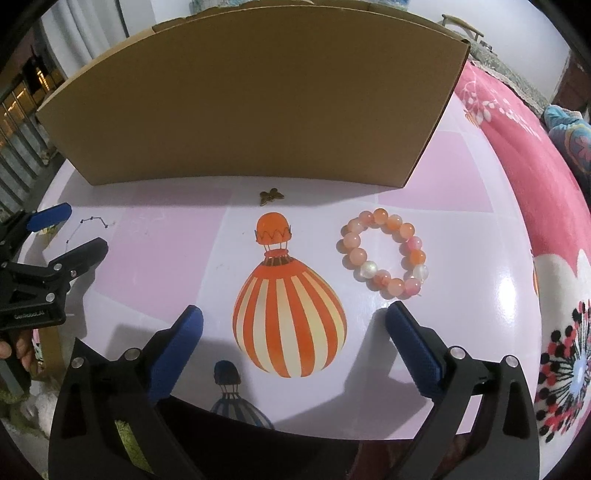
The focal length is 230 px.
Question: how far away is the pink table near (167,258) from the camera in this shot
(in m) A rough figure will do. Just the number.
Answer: 0.13

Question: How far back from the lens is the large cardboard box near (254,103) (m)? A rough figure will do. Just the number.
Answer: 0.10

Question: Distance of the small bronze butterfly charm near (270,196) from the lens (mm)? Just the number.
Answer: 148

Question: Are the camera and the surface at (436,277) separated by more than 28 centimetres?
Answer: no

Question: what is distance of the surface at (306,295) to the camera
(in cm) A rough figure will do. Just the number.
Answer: 12

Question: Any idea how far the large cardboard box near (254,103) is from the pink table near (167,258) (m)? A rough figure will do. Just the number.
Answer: 0.11

